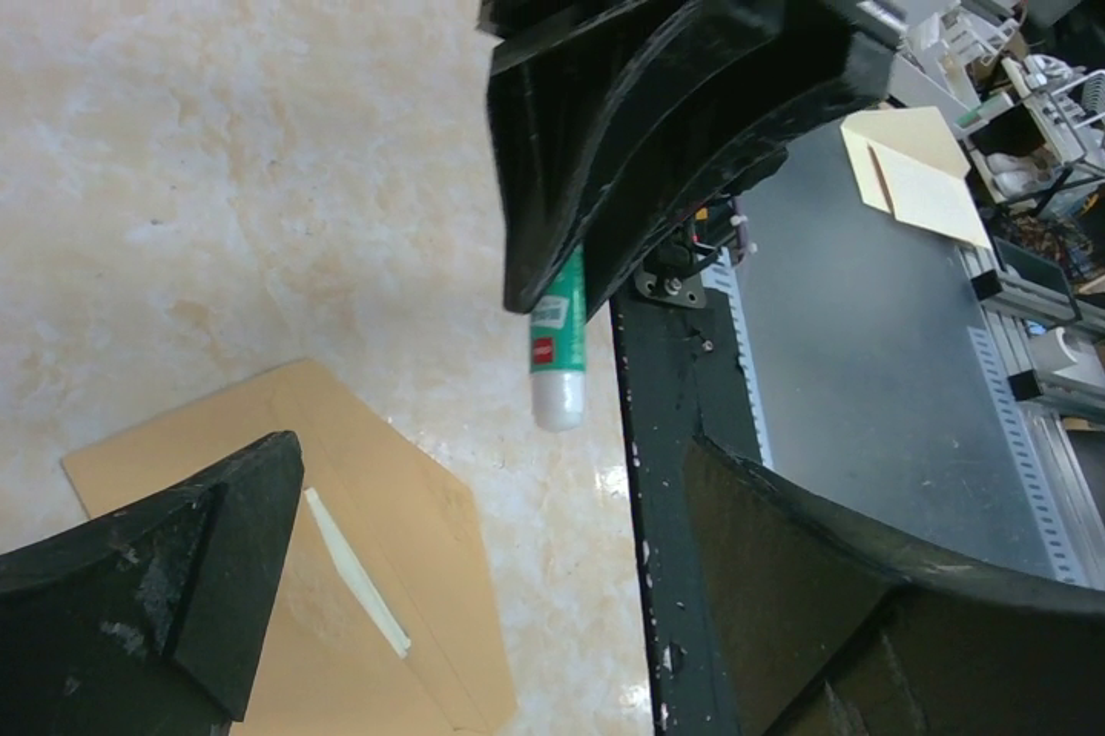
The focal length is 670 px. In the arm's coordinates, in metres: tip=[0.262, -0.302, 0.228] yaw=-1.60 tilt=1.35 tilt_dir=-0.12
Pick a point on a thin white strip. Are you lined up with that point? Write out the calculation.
Thin white strip: pixel (352, 571)
Spot straight below the gripper: (317, 586)
Gap right in the image ≈ 0.016 m
Gap up in the image ≈ 0.008 m
Image right, in the arm's axes = (cos(yaw), sin(yaw)) = (cos(-1.60), sin(-1.60)) = (-0.029, -1.000)
Image up, in the arm's axes = (-sin(yaw), cos(yaw)) = (1.000, -0.029)
Move = gap right × image right + gap up × image up = 0.016 × (-0.029, -1.000) + 0.008 × (1.000, -0.029) = (0.008, -0.016) m
Goal = tip + move = (0.262, -0.302) + (0.008, -0.016) = (0.270, -0.318) m
Distance to move = √(0.008² + (-0.016)²) = 0.018 m
Lined up (within 0.02 m)? 0.018 < 0.02, so yes
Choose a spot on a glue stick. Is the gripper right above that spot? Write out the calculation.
Glue stick: pixel (559, 310)
Spot straight below the gripper: (317, 586)
Gap right in the image ≈ 0.041 m
Gap up in the image ≈ 0.068 m
Image right, in the arm's axes = (cos(yaw), sin(yaw)) = (cos(-1.60), sin(-1.60)) = (-0.029, -1.000)
Image up, in the arm's axes = (-sin(yaw), cos(yaw)) = (1.000, -0.029)
Move = gap right × image right + gap up × image up = 0.041 × (-0.029, -1.000) + 0.068 × (1.000, -0.029) = (0.067, -0.043) m
Goal = tip + move = (0.262, -0.302) + (0.067, -0.043) = (0.329, -0.345) m
Distance to move = √(0.067² + (-0.043)²) = 0.080 m
Lined up (within 0.02 m)? 0.080 ≥ 0.02, so no
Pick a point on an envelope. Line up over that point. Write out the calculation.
Envelope: pixel (338, 686)
Spot straight below the gripper: (317, 586)
Gap right in the image ≈ 0.015 m
Gap up in the image ≈ -0.045 m
Image right, in the arm's axes = (cos(yaw), sin(yaw)) = (cos(-1.60), sin(-1.60)) = (-0.029, -1.000)
Image up, in the arm's axes = (-sin(yaw), cos(yaw)) = (1.000, -0.029)
Move = gap right × image right + gap up × image up = 0.015 × (-0.029, -1.000) + (-0.045) × (1.000, -0.029) = (-0.045, -0.014) m
Goal = tip + move = (0.262, -0.302) + (-0.045, -0.014) = (0.217, -0.316) m
Distance to move = √((-0.045)² + (-0.014)²) = 0.047 m
Lined up to begin with (within 0.02 m)? 0.047 ≥ 0.02, so no
